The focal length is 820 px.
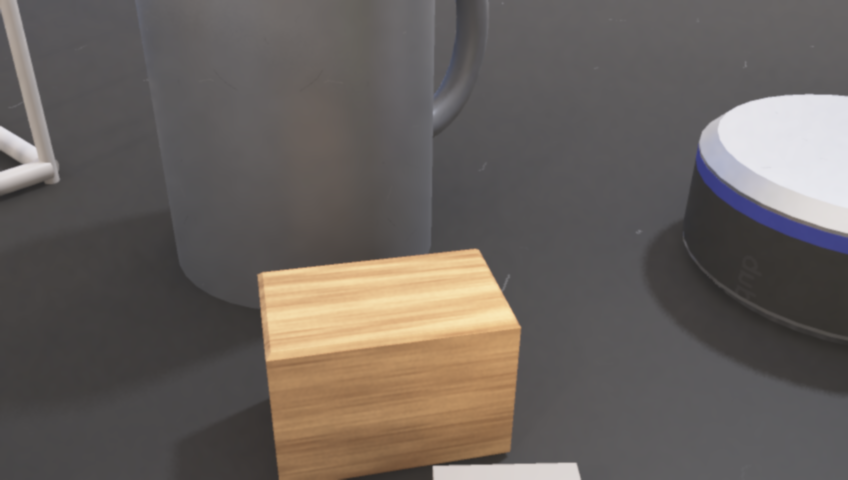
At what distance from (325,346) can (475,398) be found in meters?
0.032

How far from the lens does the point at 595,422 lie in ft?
0.566

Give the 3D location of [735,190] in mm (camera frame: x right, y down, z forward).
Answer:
(75, -12, 198)

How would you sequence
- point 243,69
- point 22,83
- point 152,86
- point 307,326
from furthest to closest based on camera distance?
1. point 22,83
2. point 152,86
3. point 243,69
4. point 307,326

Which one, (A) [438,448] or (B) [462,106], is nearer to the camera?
(A) [438,448]

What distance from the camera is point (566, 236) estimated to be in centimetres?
23.9

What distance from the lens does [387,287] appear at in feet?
0.515

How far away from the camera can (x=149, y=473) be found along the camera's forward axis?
0.159m

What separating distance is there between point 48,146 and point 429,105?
131 mm

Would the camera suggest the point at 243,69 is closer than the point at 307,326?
No

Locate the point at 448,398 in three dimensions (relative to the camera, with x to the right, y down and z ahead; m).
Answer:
(0.005, 0.029, 0.153)

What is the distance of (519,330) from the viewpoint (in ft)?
0.487

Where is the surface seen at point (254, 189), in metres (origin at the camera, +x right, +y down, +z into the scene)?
(-0.039, -0.012, 0.189)

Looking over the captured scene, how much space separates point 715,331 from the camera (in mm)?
200

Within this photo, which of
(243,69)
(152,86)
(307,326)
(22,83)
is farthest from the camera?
(22,83)

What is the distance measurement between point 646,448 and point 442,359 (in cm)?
5.0

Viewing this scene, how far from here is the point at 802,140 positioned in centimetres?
21.3

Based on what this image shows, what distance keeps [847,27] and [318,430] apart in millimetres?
393

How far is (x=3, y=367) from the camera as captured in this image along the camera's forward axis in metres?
0.186

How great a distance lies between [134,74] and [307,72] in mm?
208

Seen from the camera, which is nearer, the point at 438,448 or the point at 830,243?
the point at 438,448

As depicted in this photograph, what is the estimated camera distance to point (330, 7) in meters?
0.170

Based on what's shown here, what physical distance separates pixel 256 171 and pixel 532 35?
0.838 feet
